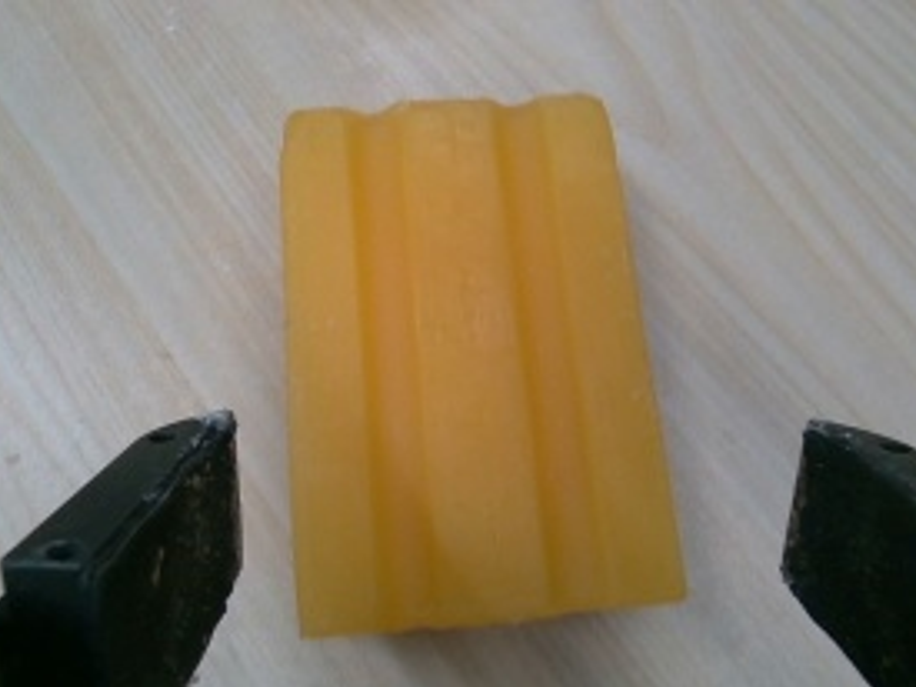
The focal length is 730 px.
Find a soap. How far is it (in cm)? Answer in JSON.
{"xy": [471, 358], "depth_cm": 14.0}
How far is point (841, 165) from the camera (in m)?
0.19
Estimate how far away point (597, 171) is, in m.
0.15
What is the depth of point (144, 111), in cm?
18.4
